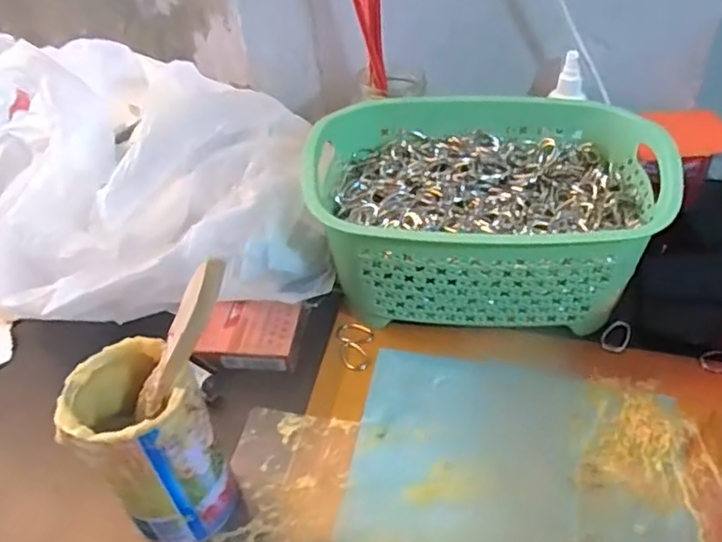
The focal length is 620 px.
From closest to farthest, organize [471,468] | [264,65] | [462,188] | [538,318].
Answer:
[471,468]
[538,318]
[462,188]
[264,65]

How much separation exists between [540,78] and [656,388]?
13.02 inches

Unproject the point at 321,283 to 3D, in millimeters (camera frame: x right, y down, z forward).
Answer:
(-32, 10, 509)

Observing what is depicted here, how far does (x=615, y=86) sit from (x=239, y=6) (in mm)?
384

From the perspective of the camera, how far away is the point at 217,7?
75.0 cm

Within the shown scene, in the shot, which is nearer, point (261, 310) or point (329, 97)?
point (261, 310)

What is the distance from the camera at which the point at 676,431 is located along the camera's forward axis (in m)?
0.419

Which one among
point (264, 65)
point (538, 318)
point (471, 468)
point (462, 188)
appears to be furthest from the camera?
point (264, 65)

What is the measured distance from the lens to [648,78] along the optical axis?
1.931 ft

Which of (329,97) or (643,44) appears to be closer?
(643,44)

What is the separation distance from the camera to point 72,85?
1.645ft

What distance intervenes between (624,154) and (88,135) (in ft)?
1.455

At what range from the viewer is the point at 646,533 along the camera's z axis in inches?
14.45

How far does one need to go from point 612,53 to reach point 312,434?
1.463 ft

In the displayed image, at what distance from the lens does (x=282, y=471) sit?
1.384ft

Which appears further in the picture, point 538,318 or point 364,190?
point 364,190

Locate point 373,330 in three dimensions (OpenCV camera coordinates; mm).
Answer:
(10, 48, 503)

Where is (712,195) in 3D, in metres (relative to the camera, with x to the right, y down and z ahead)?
(0.369, -0.079, 0.634)

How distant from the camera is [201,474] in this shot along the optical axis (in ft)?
1.158

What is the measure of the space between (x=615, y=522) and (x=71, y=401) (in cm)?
32.5

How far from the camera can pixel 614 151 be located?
1.739 feet

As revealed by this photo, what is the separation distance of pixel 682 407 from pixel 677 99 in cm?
31.8

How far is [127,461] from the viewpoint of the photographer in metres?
0.321
